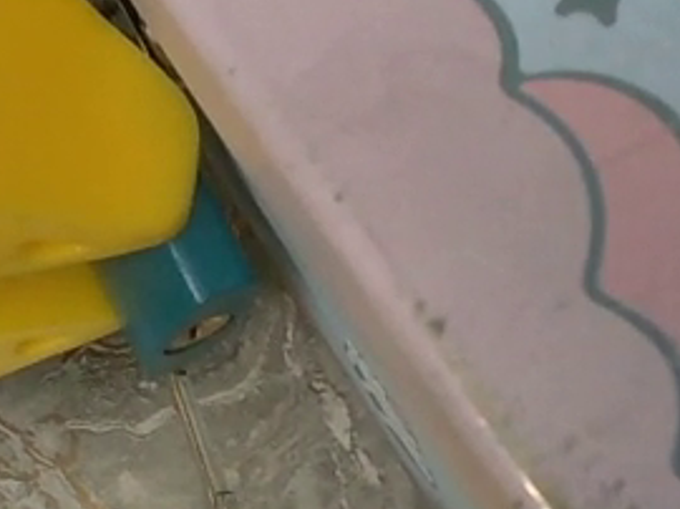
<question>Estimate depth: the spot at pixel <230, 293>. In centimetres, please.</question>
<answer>Approx. 10.3 cm</answer>
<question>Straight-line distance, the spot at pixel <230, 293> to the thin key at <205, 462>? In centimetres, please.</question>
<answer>Approx. 4.6 cm</answer>
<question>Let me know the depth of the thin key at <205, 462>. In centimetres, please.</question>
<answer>Approx. 14.0 cm</answer>
